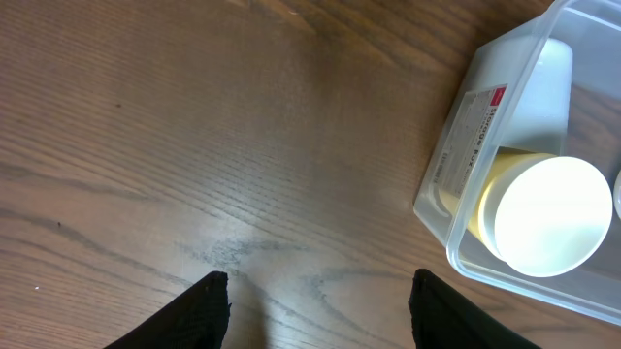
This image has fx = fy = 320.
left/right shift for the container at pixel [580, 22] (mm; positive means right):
172
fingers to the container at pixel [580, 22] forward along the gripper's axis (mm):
152
